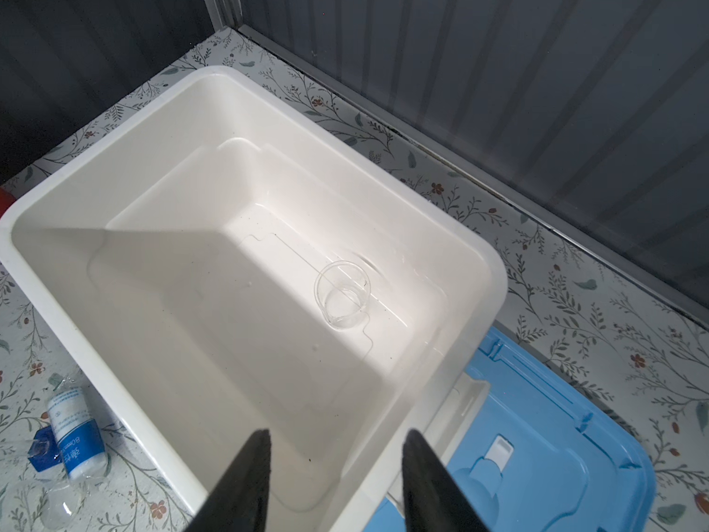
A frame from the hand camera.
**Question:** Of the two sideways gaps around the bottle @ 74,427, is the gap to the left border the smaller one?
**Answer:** yes

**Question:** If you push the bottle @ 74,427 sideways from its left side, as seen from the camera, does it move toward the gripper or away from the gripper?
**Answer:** toward the gripper

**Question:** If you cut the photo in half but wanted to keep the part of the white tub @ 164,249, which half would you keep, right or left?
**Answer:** left

